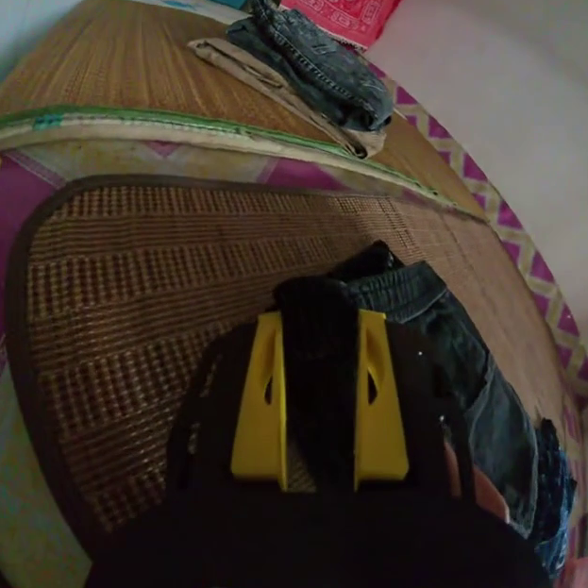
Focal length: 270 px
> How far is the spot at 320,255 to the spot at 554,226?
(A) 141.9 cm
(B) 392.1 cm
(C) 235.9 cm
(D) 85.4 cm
C
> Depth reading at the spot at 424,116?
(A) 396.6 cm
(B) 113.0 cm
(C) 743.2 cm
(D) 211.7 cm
D
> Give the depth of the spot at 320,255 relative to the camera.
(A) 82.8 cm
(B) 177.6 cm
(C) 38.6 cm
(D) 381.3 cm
C
